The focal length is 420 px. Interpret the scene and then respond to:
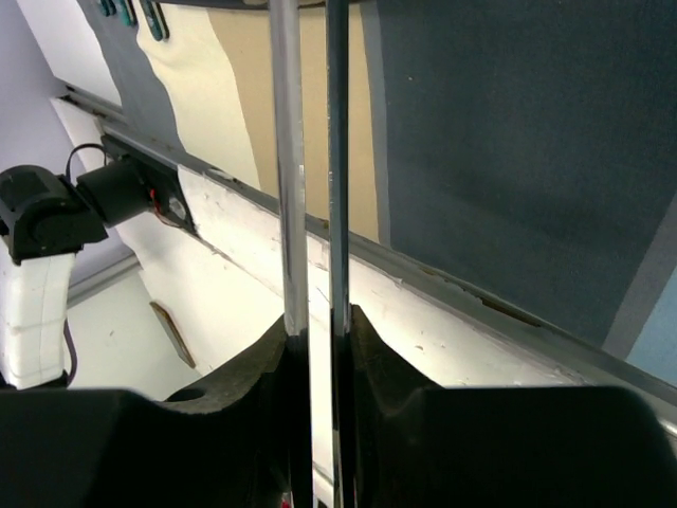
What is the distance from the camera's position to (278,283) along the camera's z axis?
0.367 m

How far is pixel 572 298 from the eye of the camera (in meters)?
0.156

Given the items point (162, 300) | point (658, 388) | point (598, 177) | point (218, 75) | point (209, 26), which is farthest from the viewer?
point (162, 300)

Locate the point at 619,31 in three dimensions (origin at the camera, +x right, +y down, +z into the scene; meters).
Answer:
(0.070, -0.057, 0.104)

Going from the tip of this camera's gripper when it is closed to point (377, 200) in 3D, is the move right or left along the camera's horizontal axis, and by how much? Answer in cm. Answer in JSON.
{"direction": "right", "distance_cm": 2.3}

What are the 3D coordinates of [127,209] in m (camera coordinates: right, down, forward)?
(-0.229, -0.052, 0.447)

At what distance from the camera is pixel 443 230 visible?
0.611 ft

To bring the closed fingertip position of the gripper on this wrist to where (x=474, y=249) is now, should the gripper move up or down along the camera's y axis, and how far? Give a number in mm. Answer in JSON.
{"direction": "up", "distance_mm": 23}

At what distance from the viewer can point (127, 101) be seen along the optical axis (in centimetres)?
39.1

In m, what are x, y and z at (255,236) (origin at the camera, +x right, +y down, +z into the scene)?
(-0.071, -0.017, 0.349)

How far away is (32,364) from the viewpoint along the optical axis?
479 millimetres

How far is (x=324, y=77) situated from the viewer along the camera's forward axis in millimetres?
185

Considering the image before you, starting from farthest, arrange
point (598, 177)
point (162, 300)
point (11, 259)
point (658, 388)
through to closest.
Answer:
point (162, 300) > point (11, 259) > point (658, 388) > point (598, 177)

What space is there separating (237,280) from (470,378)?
0.287m

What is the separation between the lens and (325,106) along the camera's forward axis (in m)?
0.195

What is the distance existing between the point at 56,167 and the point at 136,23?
47.8 centimetres

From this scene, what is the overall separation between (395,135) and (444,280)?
7.5 centimetres

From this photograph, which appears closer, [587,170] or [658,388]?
[587,170]

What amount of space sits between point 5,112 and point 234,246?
0.459 m

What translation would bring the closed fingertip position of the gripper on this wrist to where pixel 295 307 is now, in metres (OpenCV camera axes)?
(-0.005, -0.008, -0.054)

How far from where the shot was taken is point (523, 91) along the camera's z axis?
129mm

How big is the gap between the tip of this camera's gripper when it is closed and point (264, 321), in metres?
0.317

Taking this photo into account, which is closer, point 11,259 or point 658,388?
point 658,388

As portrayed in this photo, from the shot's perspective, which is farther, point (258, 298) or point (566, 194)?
point (258, 298)

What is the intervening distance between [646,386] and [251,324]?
40.6cm

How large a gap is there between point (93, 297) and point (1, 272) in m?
0.398

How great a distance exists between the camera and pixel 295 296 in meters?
0.093
